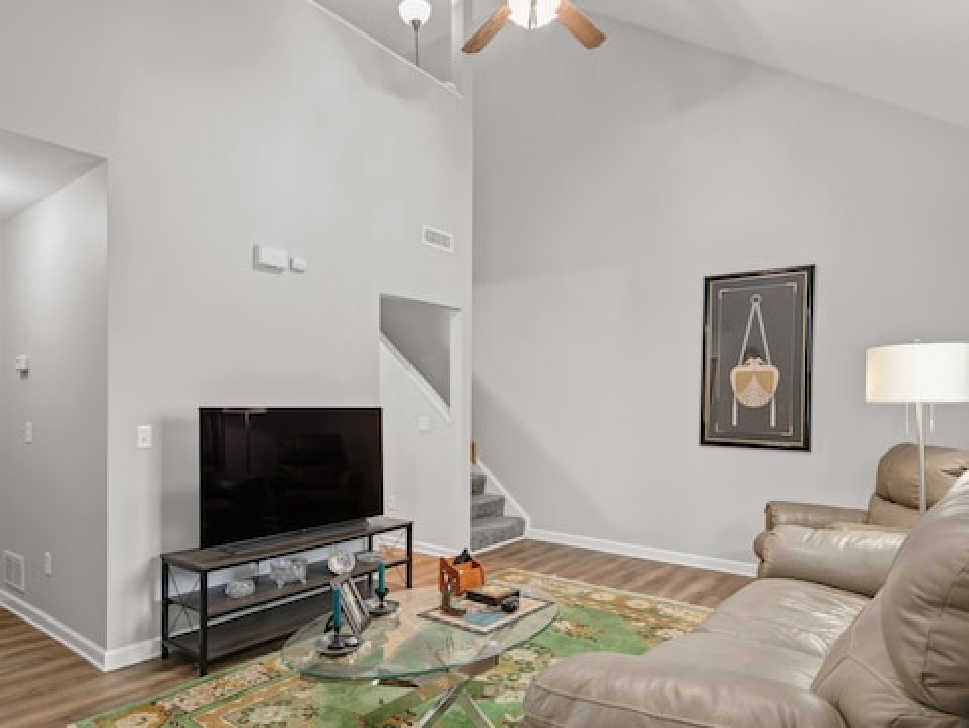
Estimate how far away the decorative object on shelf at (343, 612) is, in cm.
229.9
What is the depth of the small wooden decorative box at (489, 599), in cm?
259.4
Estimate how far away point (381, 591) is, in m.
2.564
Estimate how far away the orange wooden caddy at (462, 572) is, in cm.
261.1
